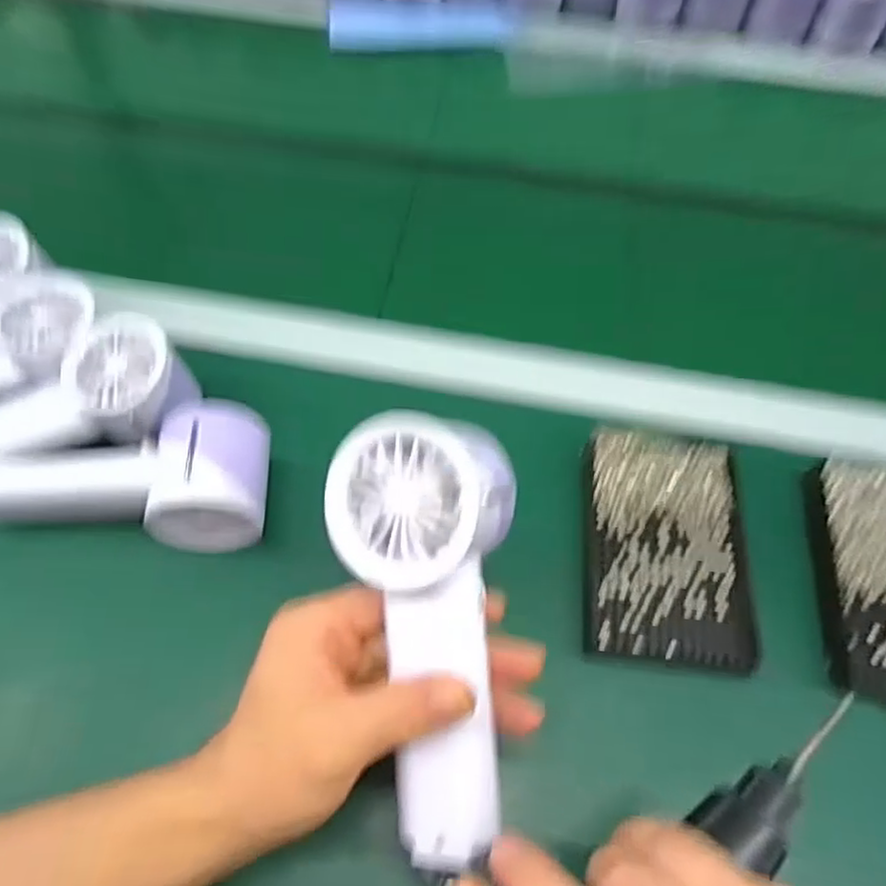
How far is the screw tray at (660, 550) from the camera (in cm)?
39.6
